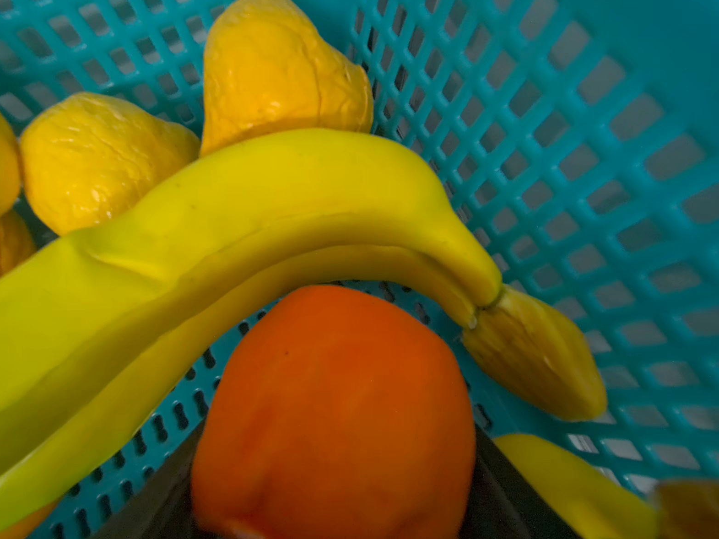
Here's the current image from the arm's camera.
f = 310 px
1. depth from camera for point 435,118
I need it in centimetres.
11.6 centimetres
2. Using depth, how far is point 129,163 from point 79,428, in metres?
0.077 metres
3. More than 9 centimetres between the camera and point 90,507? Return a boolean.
true
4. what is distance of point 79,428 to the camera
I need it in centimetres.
7.3 centimetres
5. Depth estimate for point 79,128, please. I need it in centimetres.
9.4 centimetres
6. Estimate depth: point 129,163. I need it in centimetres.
10.0 centimetres
